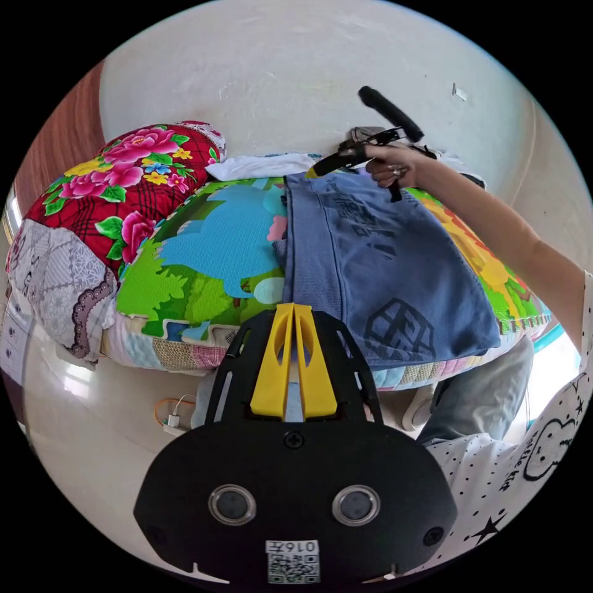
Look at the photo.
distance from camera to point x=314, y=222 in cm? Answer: The depth is 29.8 centimetres.
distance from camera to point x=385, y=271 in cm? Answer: The depth is 24.0 centimetres.
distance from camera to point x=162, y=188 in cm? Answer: The depth is 30.2 centimetres.
